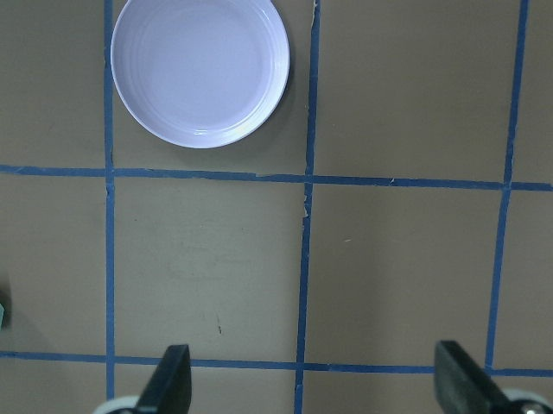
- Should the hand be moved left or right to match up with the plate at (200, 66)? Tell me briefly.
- Confirmed: left.
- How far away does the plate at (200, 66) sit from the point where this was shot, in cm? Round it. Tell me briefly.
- About 47 cm.
